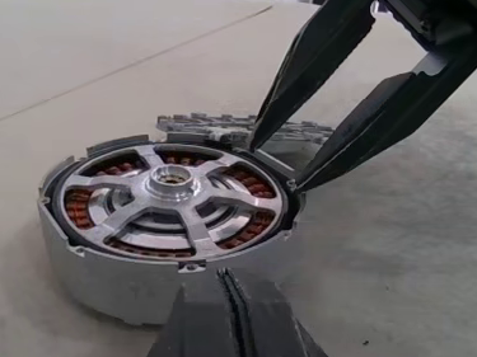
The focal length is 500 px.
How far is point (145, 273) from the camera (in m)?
0.140
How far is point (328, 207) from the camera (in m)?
0.211
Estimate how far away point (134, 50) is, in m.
0.421
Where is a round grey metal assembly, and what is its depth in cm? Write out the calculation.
Location: (140, 216)
Opposite edges: (42, 230), (291, 230)
Span in the image = 291 - 42 = 249 px
Physical span ~ 7.9 cm
Depth = focal length * physical span / span in the image = 500 * 7.9 / 249 = 15.9 cm
